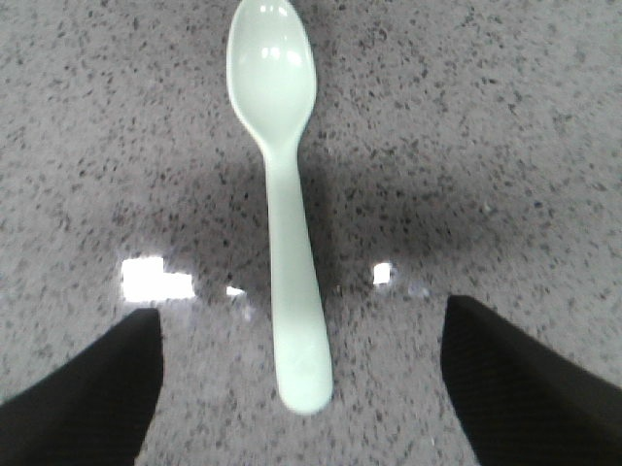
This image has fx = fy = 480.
(1) What's the camera depth reading for pixel (569, 100)?
Solution: approx. 18.9 centimetres
(2) Checking: how far is pixel (459, 249) from my camera right now?
Solution: approx. 19.2 centimetres
(3) Give the depth of pixel (272, 25) relative to the camera.
Solution: approx. 17.2 centimetres
(4) From the camera, how far is pixel (587, 273)?
Solution: approx. 19.4 centimetres
(5) Quick one: depth of pixel (575, 366)?
Solution: approx. 8.7 centimetres
(6) How far is pixel (175, 211) located from pixel (44, 330)?
Solution: approx. 6.9 centimetres
(7) Straight-line distance, pixel (575, 366) to pixel (272, 25)?
Solution: approx. 14.0 centimetres
(8) If I drew a straight line from pixel (569, 100) to pixel (587, 273), how long would it be?
Solution: approx. 6.9 centimetres
